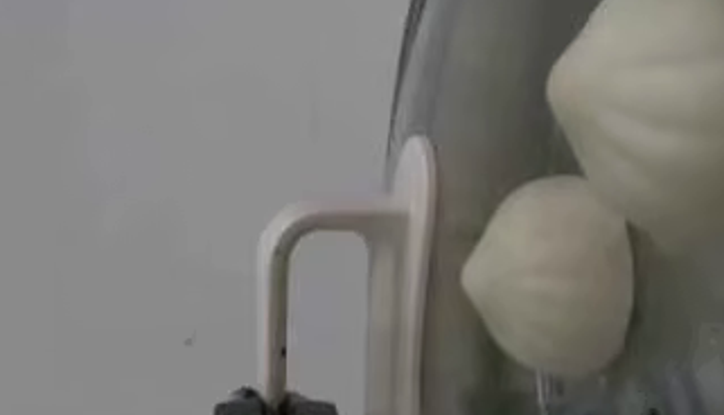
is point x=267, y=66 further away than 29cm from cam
yes
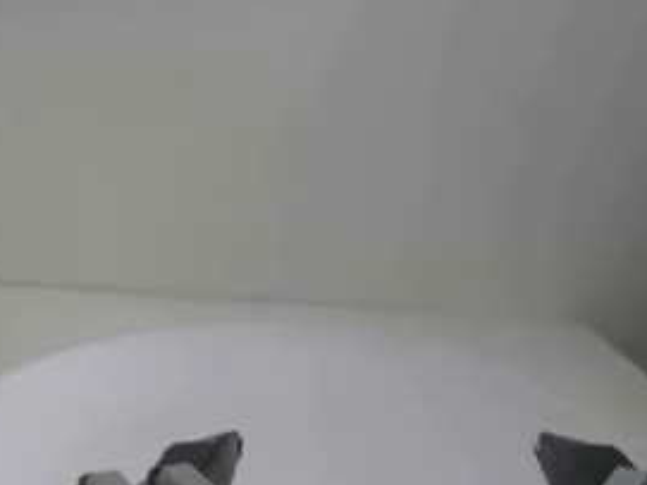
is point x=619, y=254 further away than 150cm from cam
no
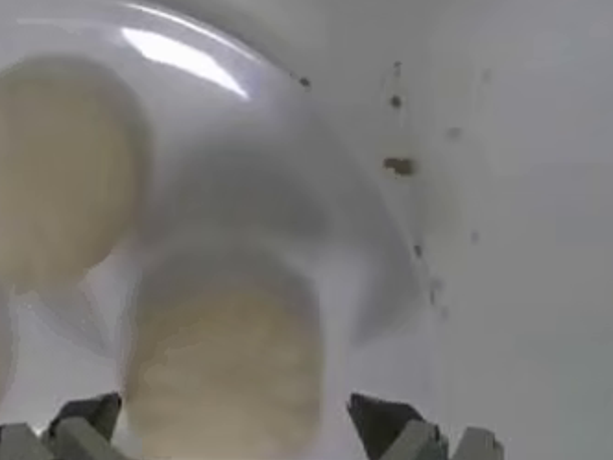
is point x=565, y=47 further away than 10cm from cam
yes
